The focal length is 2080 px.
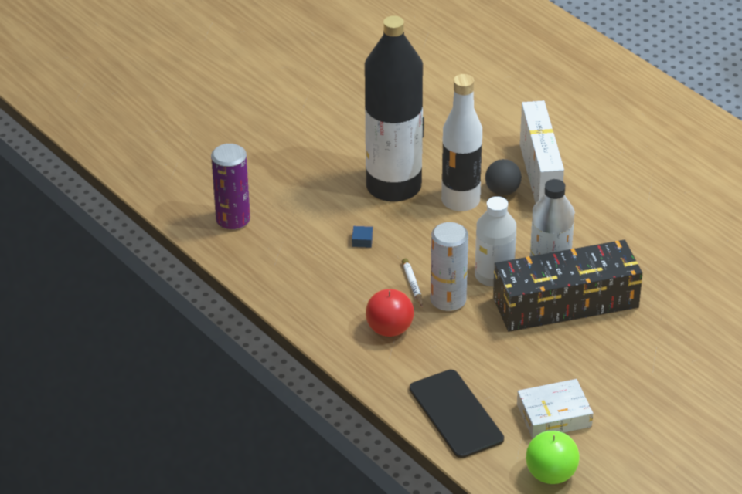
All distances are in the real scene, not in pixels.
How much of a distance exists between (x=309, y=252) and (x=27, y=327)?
1.441ft

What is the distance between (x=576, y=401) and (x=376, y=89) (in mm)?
576

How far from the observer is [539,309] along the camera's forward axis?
118.38 inches

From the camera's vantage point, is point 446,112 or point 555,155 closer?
point 555,155

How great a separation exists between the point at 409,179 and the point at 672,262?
16.65 inches

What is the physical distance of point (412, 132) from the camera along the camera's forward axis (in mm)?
3165

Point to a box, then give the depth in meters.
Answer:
(566, 285), 2.992 meters

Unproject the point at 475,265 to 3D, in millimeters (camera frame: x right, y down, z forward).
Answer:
(156, 28, 3098)

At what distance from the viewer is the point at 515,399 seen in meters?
2.921

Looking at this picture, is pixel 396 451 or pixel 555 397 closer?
pixel 555 397

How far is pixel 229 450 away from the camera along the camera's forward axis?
2.649 m

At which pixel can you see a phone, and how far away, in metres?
[456,414], 2.889 metres

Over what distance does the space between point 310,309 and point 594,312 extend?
0.416 metres

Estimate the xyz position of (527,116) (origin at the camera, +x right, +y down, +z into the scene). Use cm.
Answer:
(24.5, -20.5, 326.4)

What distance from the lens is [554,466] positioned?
2.759 m

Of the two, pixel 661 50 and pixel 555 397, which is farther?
pixel 661 50

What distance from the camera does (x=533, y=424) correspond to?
2845mm

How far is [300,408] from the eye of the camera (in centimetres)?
245.1

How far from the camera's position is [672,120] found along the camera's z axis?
11.130 ft
